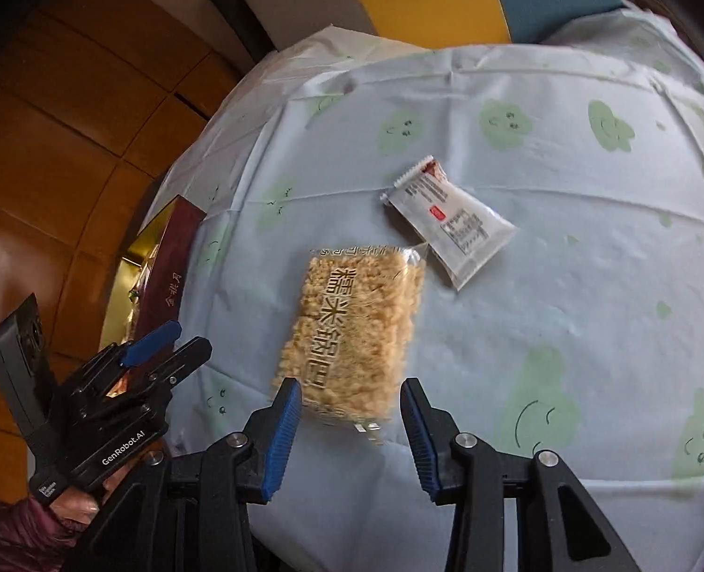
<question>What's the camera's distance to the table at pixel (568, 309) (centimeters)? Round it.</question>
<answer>12cm</answer>
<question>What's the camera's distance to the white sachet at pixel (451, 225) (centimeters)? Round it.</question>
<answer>16cm</answer>
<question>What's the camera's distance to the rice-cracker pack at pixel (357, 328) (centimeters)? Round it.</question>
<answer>15cm</answer>
